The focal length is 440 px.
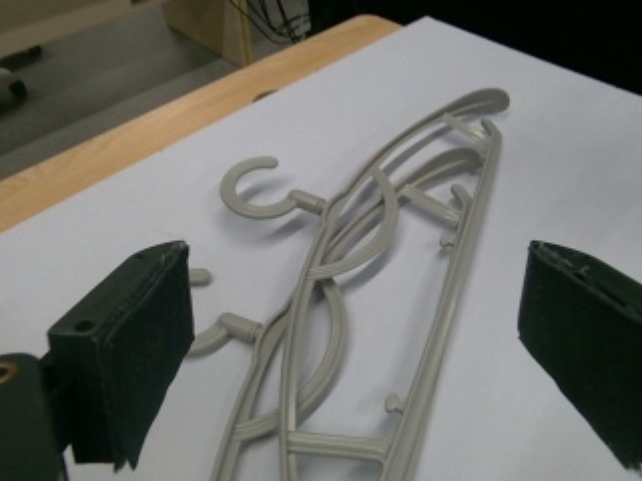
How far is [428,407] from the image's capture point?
0.24 metres

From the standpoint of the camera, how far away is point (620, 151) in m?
0.39

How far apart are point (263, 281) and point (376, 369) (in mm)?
97

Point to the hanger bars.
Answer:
(328, 331)

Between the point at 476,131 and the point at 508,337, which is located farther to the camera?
the point at 476,131

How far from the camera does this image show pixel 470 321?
11.05 inches

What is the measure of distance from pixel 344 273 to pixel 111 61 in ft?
5.90

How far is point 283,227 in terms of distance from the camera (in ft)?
1.10

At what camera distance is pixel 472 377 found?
0.842ft

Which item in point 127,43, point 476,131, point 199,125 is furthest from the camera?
point 127,43

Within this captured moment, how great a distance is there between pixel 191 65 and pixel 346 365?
5.551 feet

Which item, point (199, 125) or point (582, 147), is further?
point (199, 125)

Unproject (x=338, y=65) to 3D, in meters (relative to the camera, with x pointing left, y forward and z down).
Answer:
(-0.019, 0.495, -0.200)

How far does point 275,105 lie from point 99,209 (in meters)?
0.20

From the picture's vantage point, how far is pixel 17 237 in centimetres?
32.8

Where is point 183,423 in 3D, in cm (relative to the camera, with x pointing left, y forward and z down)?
(7.7, 23.9, 10.2)

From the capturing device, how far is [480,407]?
245 millimetres

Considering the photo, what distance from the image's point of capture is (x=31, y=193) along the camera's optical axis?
15.25 inches
